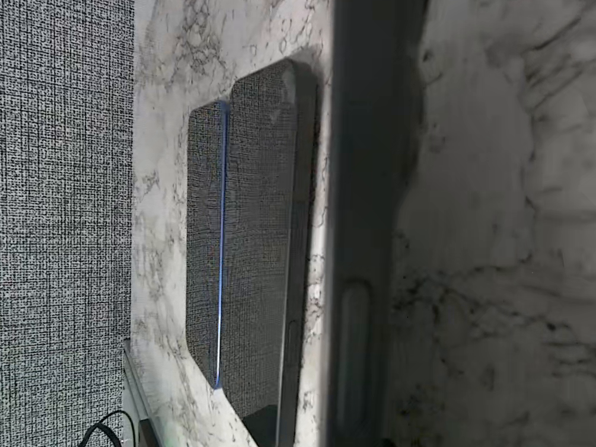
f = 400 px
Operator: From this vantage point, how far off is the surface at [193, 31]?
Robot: 293 mm
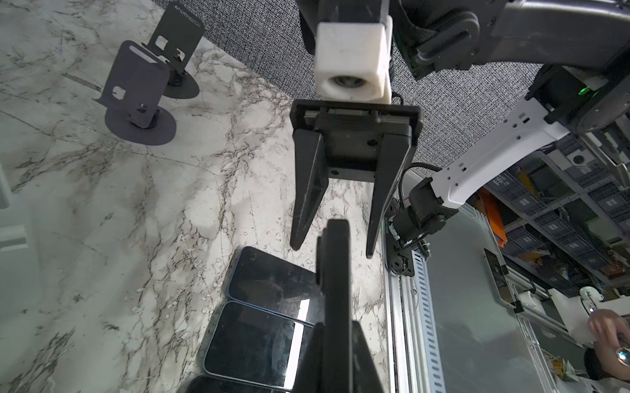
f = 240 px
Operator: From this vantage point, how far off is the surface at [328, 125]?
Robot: 179 mm
